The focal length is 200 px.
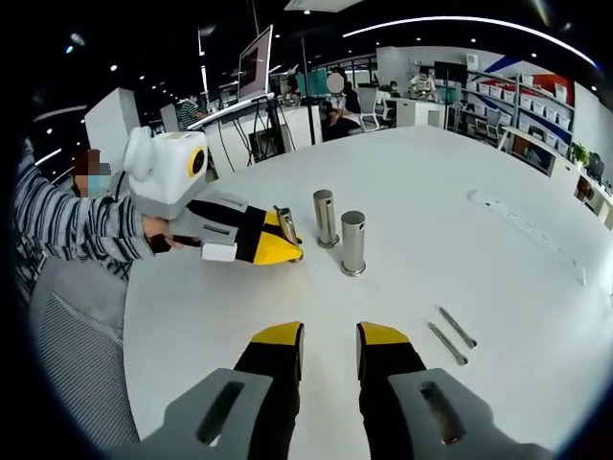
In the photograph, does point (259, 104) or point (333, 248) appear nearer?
point (333, 248)

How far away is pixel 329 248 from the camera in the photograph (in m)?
0.230

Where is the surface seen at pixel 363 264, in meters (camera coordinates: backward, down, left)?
(-0.199, 0.030, -0.045)

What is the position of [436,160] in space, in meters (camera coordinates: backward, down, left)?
(-0.417, -0.183, -0.291)

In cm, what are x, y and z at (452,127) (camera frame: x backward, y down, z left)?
(-351.2, -250.9, -314.9)

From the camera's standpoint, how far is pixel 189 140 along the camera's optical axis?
0.413ft

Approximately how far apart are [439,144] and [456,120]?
185.88 inches

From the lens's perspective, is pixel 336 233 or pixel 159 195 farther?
pixel 336 233

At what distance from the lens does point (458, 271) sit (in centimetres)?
17.9

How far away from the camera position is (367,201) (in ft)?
0.976

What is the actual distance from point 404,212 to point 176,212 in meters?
0.273

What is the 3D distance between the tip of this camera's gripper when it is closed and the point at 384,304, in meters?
0.070

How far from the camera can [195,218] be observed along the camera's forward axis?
0.158 metres

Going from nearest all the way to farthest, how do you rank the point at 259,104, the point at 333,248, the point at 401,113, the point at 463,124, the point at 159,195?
1. the point at 159,195
2. the point at 333,248
3. the point at 259,104
4. the point at 401,113
5. the point at 463,124

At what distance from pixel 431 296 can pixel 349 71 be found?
229.02 inches

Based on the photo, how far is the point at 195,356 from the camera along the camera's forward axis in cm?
13.8

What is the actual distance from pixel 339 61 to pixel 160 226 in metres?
5.802

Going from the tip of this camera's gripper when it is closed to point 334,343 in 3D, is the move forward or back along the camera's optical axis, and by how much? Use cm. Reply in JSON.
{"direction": "forward", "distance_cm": 2.1}

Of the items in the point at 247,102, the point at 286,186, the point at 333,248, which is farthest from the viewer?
the point at 247,102

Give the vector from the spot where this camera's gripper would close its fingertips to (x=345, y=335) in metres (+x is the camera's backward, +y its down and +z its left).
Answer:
(-0.025, 0.021, -0.018)

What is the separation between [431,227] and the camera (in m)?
0.237

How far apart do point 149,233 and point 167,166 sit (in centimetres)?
7.1

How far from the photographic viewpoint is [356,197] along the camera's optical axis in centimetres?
30.8

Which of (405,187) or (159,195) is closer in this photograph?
(159,195)

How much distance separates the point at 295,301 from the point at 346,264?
0.060m

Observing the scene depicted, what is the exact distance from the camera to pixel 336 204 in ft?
0.984

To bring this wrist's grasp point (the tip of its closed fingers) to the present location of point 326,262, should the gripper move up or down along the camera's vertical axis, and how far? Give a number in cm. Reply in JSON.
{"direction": "up", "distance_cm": 3.2}
